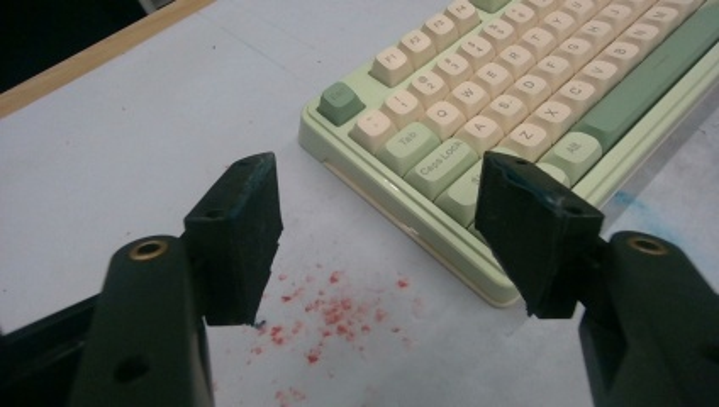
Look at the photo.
The spot occupied by the long green space bar near (619, 109) is where the keyboard near (560, 82) needs to end up; what move in the camera's left/right, up/down and forward/back directions gets it there? A rough figure will do. -> right: 2 cm, then down: 2 cm, then back: 2 cm
Please state how far the Ctrl key near (339, 105) has to travel left/right, up/down and forward/back, in directions relative to the camera, to get to the keyboard near (560, 82). A rough figure will do. -> right: 11 cm, then up: 1 cm, then back: 0 cm
Looking at the gripper camera image, is the Ctrl key wider than 3 cm? Answer yes or no. -> no
